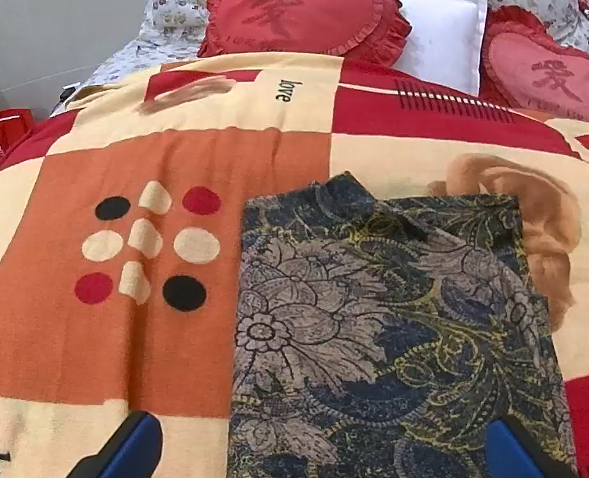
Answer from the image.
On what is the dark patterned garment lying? The garment is lying on the multicoloured bed cover.
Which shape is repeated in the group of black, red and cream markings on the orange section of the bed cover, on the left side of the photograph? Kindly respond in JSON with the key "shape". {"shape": "circle"}
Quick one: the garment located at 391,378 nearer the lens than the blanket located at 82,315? yes
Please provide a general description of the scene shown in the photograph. A dark garment with a floral and swirling print lies on a colourful cover spread over a bed. Red ruffled cushions and a white item rest towards the back, near a pale wall. Two blue and black gripper tips are visible at the lower edge of the view.
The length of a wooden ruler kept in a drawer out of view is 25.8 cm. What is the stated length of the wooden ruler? 25.8 cm
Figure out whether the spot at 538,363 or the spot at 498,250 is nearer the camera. the spot at 538,363
